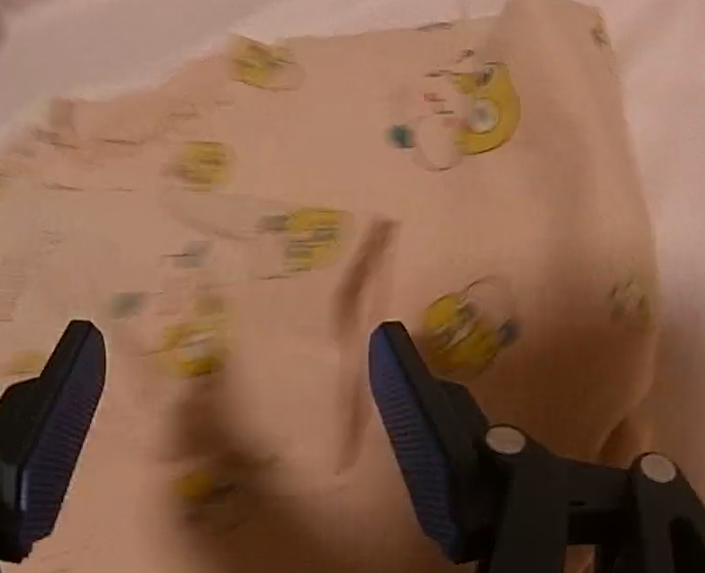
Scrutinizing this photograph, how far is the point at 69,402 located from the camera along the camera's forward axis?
8.8 centimetres

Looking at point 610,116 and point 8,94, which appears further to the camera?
point 8,94

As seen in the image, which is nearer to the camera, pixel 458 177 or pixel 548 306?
pixel 548 306

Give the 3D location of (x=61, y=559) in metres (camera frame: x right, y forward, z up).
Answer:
(-0.083, 0.138, -0.089)

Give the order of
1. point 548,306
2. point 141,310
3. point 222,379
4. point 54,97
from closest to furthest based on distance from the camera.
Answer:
1. point 548,306
2. point 222,379
3. point 141,310
4. point 54,97

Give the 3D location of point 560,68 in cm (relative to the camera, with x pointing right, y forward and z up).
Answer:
(6.8, 15.5, 6.5)

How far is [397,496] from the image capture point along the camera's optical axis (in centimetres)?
12.4

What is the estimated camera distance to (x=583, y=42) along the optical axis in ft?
0.512

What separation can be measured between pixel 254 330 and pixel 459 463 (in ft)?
0.288

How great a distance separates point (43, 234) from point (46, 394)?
153mm

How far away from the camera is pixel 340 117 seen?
0.179 m

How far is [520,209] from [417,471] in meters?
0.081

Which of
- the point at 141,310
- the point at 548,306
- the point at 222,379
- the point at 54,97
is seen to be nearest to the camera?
the point at 548,306

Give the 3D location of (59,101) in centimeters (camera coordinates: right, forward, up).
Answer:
(-15.8, 25.4, 9.8)

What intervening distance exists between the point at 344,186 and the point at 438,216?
3.2cm

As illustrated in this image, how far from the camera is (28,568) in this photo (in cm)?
13.8

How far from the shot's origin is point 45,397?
8.2 cm

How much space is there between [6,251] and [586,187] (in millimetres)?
231

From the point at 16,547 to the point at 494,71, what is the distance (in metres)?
0.174

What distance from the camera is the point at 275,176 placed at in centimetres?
17.7

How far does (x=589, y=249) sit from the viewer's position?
132 millimetres

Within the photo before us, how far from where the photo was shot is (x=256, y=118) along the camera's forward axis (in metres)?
0.192
